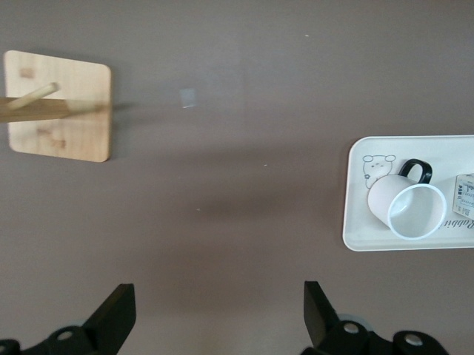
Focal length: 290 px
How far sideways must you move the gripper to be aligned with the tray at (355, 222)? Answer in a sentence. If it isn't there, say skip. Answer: I need to move sideways to line up with the tray at (355, 222), and the move is 230 millimetres right.
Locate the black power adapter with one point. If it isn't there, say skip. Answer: skip
